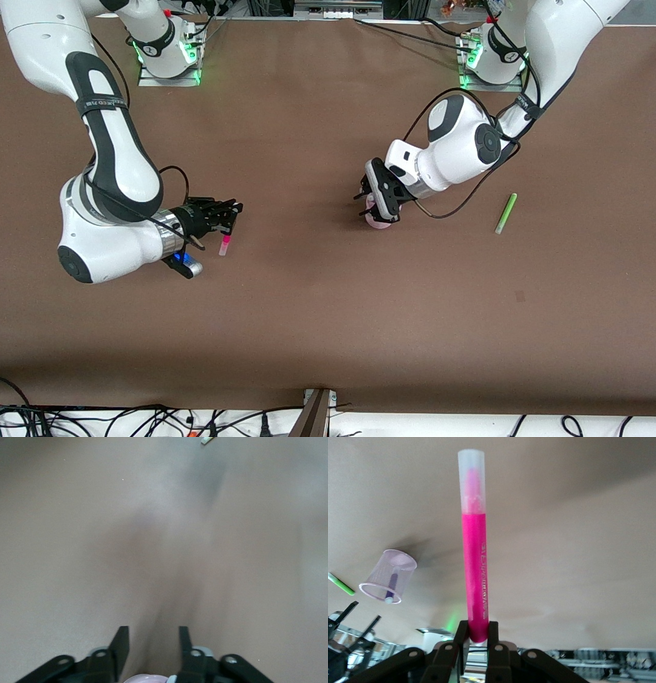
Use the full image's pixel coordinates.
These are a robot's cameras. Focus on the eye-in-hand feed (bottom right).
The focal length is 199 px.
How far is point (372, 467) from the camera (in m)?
0.293
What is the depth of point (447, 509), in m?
0.333
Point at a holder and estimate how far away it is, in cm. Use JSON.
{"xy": [388, 577], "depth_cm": 41.7}
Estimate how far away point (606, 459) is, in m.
0.230
